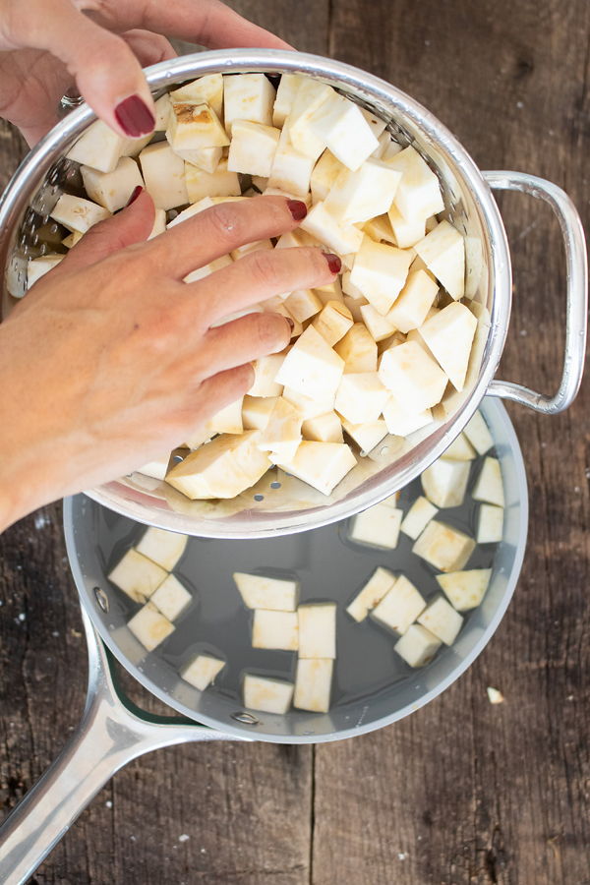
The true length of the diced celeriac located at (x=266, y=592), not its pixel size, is 3.6 cm.
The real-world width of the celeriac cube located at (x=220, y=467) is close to 2.7 cm.
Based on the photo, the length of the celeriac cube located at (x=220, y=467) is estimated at 4.4 cm.
